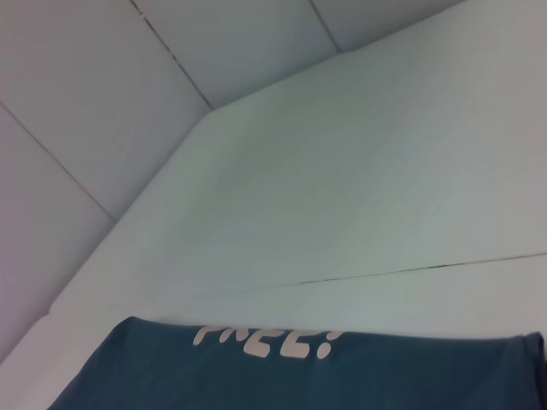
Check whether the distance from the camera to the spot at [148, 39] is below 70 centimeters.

No.

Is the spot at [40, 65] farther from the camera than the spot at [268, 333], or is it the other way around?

The spot at [40, 65].

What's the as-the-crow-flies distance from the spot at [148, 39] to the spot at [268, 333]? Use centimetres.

84.7 centimeters.

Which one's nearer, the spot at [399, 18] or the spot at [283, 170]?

The spot at [283, 170].

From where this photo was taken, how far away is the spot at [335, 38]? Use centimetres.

98.9 centimeters.

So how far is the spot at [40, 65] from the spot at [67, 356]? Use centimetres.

54.0 centimeters.

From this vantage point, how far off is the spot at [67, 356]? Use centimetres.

72.1 centimeters.

